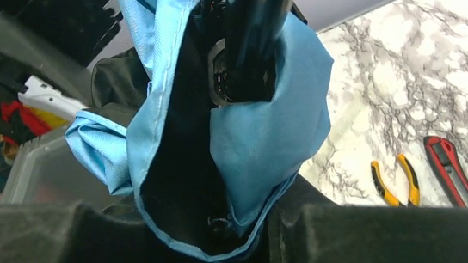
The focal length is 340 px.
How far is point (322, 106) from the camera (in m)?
0.087
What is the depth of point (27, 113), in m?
1.866
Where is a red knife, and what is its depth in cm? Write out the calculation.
Pixel: (441, 154)
Endpoints: (439, 181), (462, 169)
Size in pixels = √((462 − 439)² + (181 − 169)²) = 26 px
Real size ≈ 3.5 cm
Depth = focal length × real size / size in pixels = 340 × 3.5 / 26 = 45.8 cm
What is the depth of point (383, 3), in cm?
75.1
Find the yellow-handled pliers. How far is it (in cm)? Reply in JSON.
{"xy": [382, 187], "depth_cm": 49.7}
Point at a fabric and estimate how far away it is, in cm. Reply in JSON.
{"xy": [261, 141], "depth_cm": 7.8}
